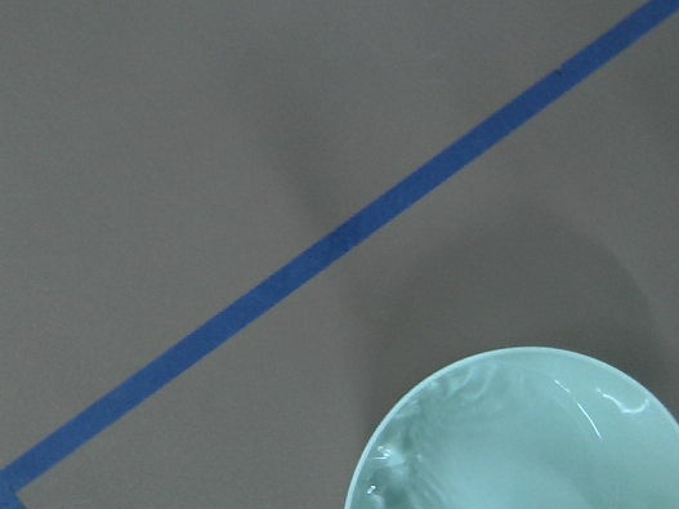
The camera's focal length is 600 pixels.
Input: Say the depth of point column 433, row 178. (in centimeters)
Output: Estimated at 23.6 cm.
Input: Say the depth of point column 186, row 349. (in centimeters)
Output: Estimated at 23.2 cm.
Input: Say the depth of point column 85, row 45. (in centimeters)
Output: Estimated at 23.1 cm.
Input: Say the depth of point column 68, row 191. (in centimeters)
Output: Estimated at 23.1 cm.
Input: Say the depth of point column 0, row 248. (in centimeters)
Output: Estimated at 23.0 cm.
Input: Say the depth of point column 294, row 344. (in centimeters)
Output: Estimated at 23.4 cm.
